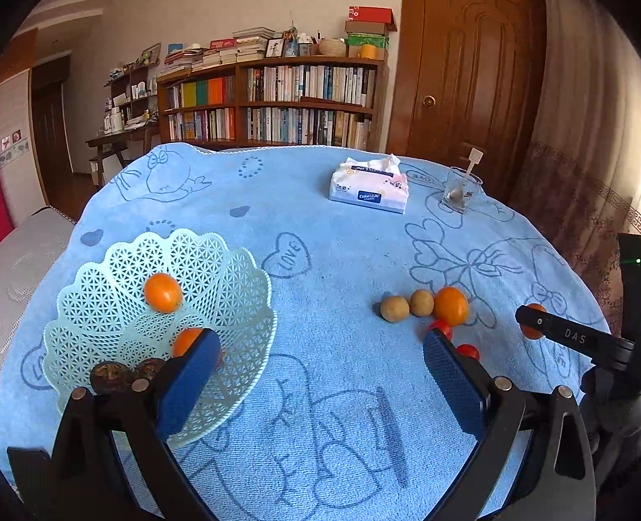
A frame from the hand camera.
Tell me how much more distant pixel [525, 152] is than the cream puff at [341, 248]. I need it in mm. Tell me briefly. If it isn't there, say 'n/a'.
n/a
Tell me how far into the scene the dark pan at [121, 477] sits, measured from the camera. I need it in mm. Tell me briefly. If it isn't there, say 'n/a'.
n/a
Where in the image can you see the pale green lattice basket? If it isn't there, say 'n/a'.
[236, 287]
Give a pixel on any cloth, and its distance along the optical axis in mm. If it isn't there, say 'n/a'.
[289, 256], 301mm
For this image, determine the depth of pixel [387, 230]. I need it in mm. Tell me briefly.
Looks like 360mm.
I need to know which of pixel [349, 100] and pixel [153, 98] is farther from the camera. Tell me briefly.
Pixel [153, 98] is the more distant one.
